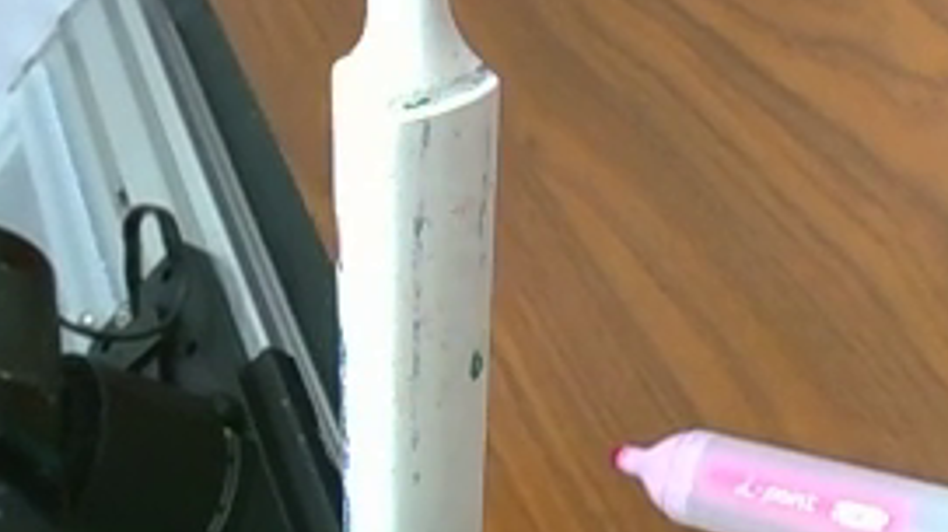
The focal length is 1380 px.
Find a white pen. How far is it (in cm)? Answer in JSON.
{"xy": [411, 96], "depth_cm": 9.7}
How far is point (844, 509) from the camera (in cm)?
30.3
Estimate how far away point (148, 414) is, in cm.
42.5
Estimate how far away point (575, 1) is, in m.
0.424
